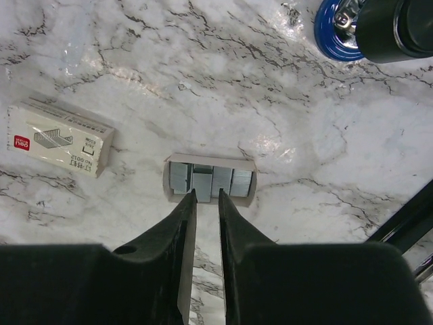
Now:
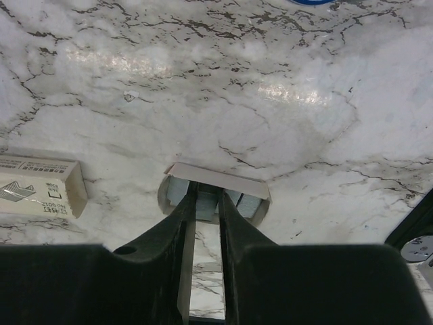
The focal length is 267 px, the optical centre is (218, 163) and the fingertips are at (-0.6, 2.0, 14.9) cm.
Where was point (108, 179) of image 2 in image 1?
[133, 151]
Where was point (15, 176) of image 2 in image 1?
[60, 124]
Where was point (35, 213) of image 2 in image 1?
[59, 164]
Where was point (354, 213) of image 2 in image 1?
[325, 232]
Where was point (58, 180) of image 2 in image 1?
[98, 138]
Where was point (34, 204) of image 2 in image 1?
[64, 154]
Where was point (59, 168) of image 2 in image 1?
[99, 128]
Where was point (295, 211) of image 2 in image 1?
[280, 219]
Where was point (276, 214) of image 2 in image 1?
[263, 219]
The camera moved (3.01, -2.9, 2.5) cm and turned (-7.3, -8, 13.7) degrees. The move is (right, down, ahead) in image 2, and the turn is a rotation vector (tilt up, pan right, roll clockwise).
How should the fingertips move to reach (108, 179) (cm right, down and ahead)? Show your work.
Match in image 1: (133, 151)
Lens distortion: small
With the camera's turn undone = (133, 151) rotated by (7.3, 8, -13.7) degrees = (167, 134)
Shift in x = 167 - 108 = 59 px
Pixels from centre = 167 - 218 = -51 px
Depth = (focal length * move right - pixels from centre * move ahead) / shift = (267 * 3.01 - (-51) * 2.5) / 59 = (803.67 - (-127.5)) / 59 = 931.17 / 59 = 15.8 cm
Right of the camera = (x - centre x) * depth / focal length = (108 - 218) * 15.8 / 267 = -6.5 cm
Down from the camera = (y - centre y) * depth / focal length = (179 - 163) * 15.8 / 267 = 0.9 cm
From the fingertips = (right, down, depth) - fingertips = (-6.5, 0.9, 15.8) - (-0.6, 2.0, 14.9) = (-5.9, -1.1, 0.9) cm
Would closing now pinch that exact spot? no
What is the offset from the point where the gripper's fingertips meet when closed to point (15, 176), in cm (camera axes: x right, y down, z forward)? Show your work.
Match in image 1: (60, 124)
Lens distortion: small
With the camera's turn undone = (60, 124) rotated by (7.3, 8, -13.7) degrees = (96, 125)
Shift in x = 96 - 15 = 81 px
Pixels from centre = 96 - 218 = -122 px
Depth = (focal length * move right - pixels from centre * move ahead) / shift = (267 * 3.01 - (-122) * 2.5) / 81 = (803.67 - (-305)) / 81 = 1108.67 / 81 = 13.7 cm
Right of the camera ≈ -10.6 cm
Down from the camera ≈ 0.7 cm
From the fingertips = (right, down, depth) - fingertips = (-10.6, 0.7, 13.7) - (-0.6, 2.0, 14.9) = (-10.0, -1.3, -1.2) cm
Would closing now pinch that exact spot? no
